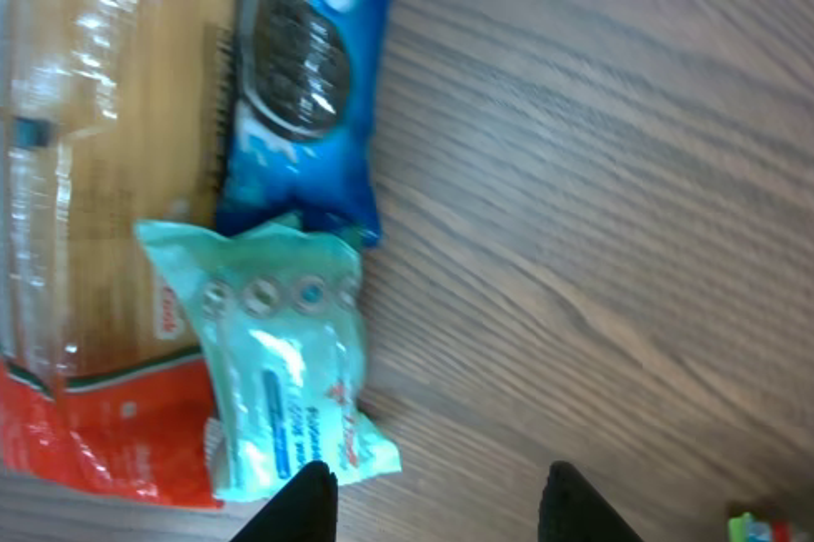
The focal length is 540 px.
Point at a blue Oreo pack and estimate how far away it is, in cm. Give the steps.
Location: (308, 40)
Endpoints: (235, 117), (372, 122)
Size in pixels = √((372 − 235)² + (122 − 117)²) = 137 px
Actual size ≈ 4.5 cm
Distance = focal length × actual size / size in pixels = 540 × 4.5 / 137 = 17.7 cm
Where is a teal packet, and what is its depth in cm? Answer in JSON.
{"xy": [265, 283], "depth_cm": 17.9}
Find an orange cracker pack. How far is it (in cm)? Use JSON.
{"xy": [102, 85], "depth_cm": 15.4}
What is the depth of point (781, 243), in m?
0.246
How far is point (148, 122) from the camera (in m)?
0.165
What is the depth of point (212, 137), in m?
0.182
